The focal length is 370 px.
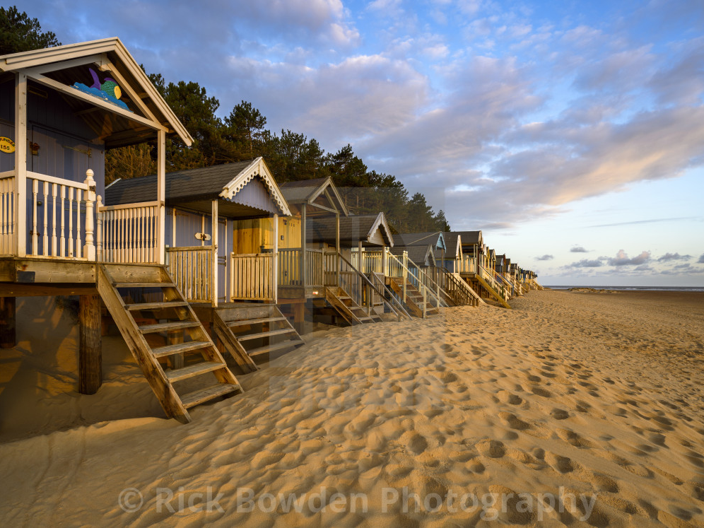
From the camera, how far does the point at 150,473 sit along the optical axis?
3.65m

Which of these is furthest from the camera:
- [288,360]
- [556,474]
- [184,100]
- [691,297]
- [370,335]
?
[691,297]

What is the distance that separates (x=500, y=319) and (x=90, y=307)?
1234 cm

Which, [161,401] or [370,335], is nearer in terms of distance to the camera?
[161,401]

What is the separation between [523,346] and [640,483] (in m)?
5.14

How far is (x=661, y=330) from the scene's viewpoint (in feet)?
43.7

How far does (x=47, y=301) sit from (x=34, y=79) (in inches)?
261

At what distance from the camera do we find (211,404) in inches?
216

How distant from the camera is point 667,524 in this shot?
8.04 ft

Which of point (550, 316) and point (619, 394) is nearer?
point (619, 394)

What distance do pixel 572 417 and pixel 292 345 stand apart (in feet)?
18.1

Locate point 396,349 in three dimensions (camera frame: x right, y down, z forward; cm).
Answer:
(85, 164, 710)

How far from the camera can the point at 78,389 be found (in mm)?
7360

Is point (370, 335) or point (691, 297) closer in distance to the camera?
point (370, 335)

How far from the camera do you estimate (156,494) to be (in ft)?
10.8

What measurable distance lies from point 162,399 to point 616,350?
10.3m

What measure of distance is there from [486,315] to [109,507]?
1394cm

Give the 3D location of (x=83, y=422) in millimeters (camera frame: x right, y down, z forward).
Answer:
(-4443, 2624, 6208)

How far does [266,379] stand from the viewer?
613cm

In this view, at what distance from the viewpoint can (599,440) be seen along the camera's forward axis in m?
3.69

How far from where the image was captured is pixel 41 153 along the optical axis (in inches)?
290

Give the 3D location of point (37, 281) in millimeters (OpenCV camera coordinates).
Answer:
(-4150, 233, 4949)

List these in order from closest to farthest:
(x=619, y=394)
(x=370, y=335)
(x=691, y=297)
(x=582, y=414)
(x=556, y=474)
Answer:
(x=556, y=474), (x=582, y=414), (x=619, y=394), (x=370, y=335), (x=691, y=297)
